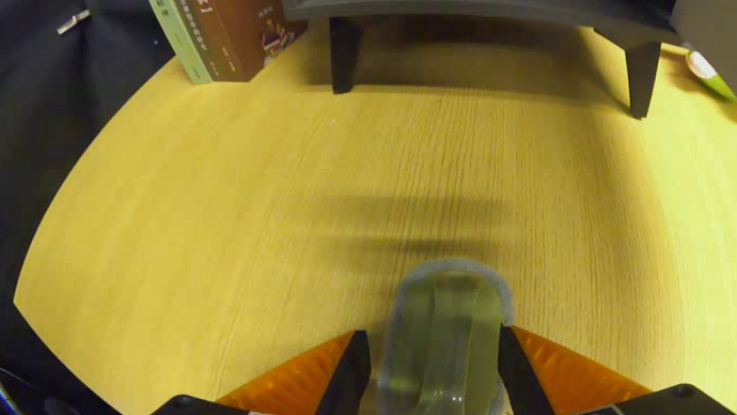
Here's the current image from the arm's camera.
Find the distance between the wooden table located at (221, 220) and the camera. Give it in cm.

About 25.4cm.

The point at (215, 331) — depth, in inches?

Around 8.2in.

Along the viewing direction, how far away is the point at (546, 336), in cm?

Maybe 16.6cm.

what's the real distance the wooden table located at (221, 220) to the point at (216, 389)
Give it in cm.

14.1cm or so.

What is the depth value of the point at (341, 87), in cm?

Somewhere near 30.6cm.

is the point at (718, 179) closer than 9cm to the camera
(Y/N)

N.

